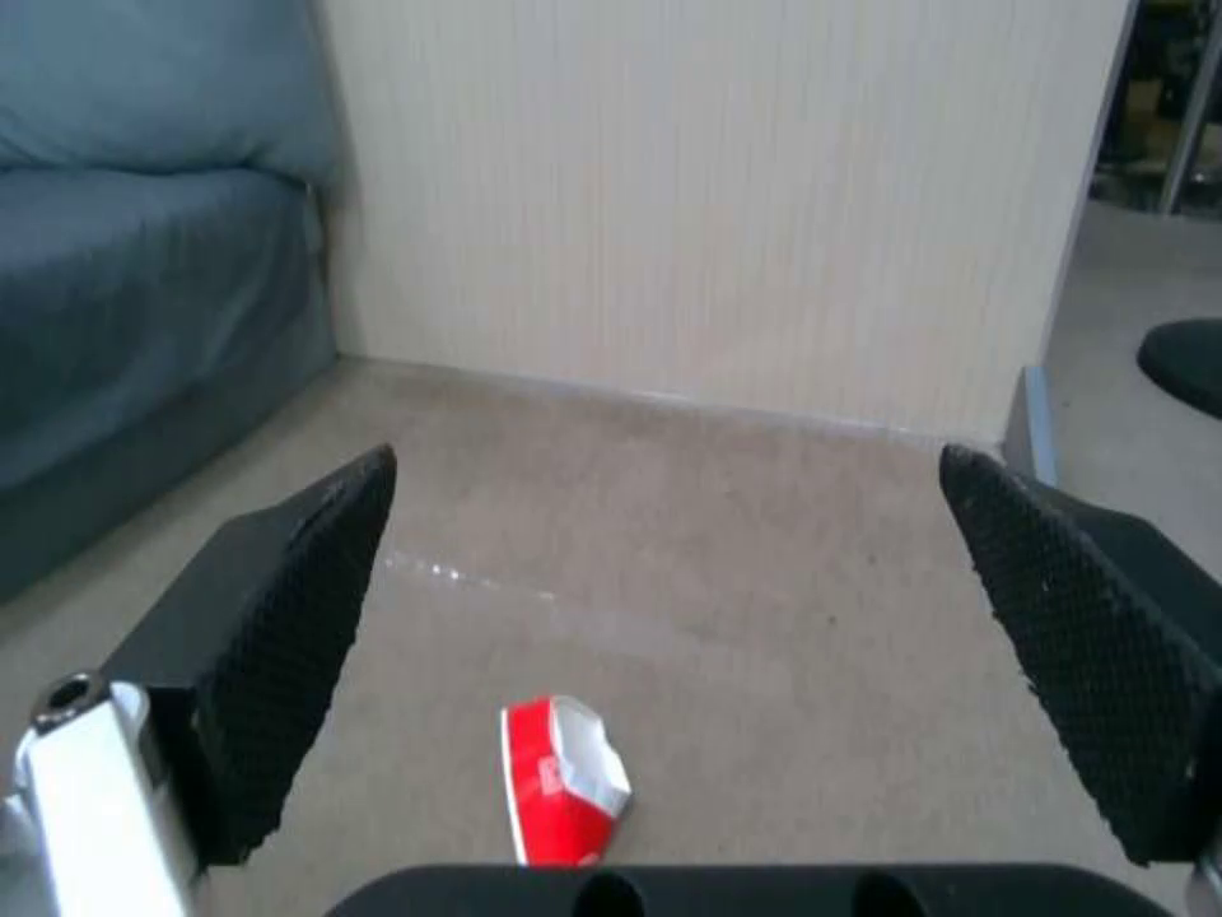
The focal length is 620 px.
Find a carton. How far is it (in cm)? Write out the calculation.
Pixel: (561, 777)
Edge pixels: (506, 787), (626, 774)
Span in pixels = sqrt((626 - 506)^2 + (787 - 774)^2) = 121 px
True span ≈ 10.8 cm
Depth = focal length * true span / span in pixels = 620 * 10.8 / 121 = 55.3 cm
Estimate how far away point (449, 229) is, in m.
1.11
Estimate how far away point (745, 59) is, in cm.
86.7
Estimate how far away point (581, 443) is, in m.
1.01
